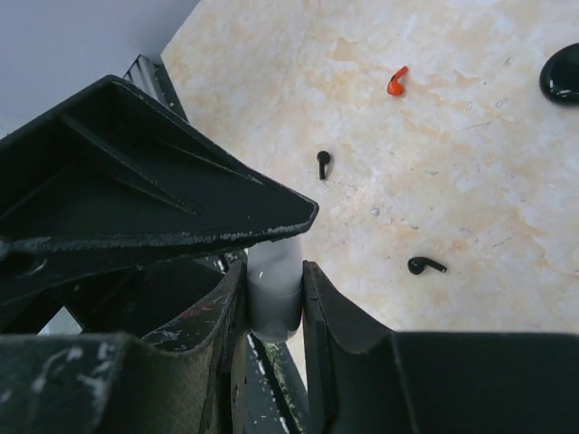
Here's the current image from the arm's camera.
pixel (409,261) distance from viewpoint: 12.7 inches.
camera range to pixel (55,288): 5.5 inches.
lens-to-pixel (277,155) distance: 17.6 inches.
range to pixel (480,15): 13.0 inches.
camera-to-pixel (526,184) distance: 11.3 inches.
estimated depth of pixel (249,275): 4.9 inches.
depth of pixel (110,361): 1.3 inches.
